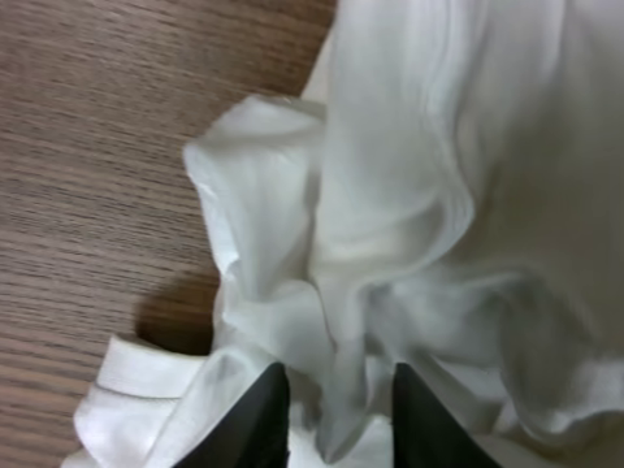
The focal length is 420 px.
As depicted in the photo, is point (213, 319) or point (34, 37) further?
point (213, 319)

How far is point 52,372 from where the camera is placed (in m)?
0.136

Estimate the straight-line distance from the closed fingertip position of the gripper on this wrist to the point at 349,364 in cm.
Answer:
0.5

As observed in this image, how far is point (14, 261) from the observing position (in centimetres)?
12.1

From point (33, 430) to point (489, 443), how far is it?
0.472ft

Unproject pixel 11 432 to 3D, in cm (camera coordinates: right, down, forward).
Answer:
(-9.9, 6.6, 14.6)

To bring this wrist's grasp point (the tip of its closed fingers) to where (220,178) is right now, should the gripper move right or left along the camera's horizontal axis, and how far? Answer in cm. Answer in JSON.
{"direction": "left", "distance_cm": 2.6}

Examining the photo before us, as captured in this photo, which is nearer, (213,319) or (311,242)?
(311,242)

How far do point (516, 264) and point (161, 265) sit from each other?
92 millimetres

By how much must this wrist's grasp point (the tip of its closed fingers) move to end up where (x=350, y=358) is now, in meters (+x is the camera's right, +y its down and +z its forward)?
(0.003, -0.005, 0.002)

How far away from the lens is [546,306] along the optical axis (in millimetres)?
92

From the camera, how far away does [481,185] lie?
0.301 ft

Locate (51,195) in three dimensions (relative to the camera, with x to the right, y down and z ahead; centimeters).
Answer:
(-6.7, -1.0, 11.4)

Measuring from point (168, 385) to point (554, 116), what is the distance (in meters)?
0.111

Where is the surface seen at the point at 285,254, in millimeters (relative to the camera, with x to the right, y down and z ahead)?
(-6, 5, 97)

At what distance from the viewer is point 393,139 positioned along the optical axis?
88mm

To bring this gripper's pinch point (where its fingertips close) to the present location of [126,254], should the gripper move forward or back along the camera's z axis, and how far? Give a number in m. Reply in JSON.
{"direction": "forward", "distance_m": 0.024}

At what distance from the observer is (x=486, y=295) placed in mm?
95

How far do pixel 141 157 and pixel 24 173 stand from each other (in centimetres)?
3.0

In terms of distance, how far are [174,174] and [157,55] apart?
2.8 centimetres

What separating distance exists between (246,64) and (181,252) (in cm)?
5.3

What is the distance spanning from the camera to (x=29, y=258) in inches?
4.76

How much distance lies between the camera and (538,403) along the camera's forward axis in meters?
0.095

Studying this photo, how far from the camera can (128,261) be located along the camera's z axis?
120 millimetres
